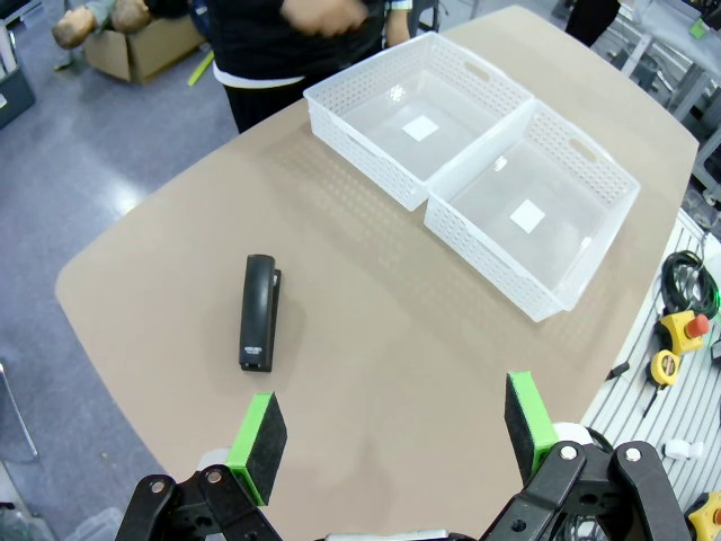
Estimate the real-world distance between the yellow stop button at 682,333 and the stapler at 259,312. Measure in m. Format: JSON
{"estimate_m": 0.716}
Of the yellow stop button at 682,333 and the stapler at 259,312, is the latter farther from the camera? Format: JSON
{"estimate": false}
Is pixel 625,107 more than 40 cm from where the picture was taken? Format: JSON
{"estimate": true}
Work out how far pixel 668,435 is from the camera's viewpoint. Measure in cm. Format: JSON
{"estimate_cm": 55.4}
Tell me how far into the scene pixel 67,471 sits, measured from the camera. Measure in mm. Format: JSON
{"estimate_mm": 1065}
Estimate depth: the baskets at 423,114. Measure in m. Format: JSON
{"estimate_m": 0.611}
